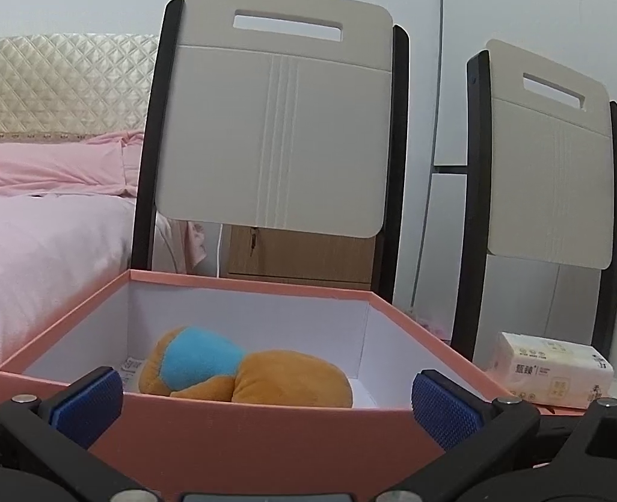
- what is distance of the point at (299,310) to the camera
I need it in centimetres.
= 54.5
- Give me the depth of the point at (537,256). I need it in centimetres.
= 63.1
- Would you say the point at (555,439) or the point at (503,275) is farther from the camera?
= point at (503,275)
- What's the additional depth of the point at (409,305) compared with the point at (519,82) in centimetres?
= 100.5
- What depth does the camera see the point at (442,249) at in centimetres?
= 145.9
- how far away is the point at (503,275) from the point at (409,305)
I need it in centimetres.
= 57.0
